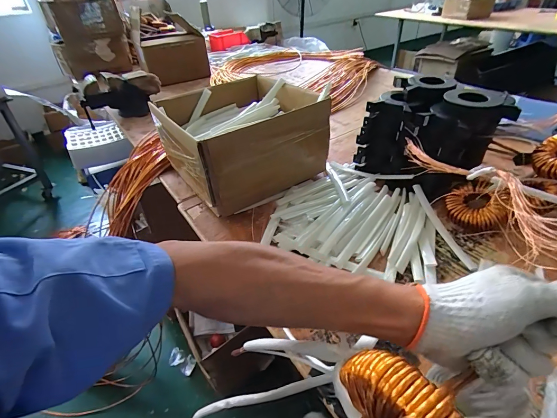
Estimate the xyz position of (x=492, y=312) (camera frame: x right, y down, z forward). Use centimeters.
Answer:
(16.5, 8.0, 23.0)

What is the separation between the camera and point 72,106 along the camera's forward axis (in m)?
2.363

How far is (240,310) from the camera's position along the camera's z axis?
28.2 centimetres

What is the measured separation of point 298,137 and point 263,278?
16.72 inches

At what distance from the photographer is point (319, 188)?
705mm

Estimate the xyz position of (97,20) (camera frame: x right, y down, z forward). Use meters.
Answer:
(-1.022, -1.066, 1.693)

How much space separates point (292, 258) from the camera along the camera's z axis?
0.299 metres

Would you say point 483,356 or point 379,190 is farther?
point 379,190

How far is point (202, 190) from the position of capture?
0.747 meters

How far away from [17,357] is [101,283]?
0.065 m

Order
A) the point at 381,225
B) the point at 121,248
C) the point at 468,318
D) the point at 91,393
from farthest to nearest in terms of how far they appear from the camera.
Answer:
1. the point at 91,393
2. the point at 381,225
3. the point at 121,248
4. the point at 468,318

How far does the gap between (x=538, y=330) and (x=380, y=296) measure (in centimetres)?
12.1

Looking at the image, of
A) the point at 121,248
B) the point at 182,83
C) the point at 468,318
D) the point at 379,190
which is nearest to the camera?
the point at 468,318

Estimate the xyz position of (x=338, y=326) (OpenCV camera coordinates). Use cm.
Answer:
(5.5, 10.9, 27.7)

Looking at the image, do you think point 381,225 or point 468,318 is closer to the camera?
point 468,318

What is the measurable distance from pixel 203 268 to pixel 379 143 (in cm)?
57.6

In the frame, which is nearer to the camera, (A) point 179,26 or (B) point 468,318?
(B) point 468,318

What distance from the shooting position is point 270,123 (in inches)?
23.00

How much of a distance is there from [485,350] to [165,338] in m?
1.311

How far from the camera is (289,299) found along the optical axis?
27.4cm

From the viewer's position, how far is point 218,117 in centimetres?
82.7

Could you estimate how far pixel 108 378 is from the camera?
1150mm

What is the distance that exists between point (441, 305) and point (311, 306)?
0.108 metres
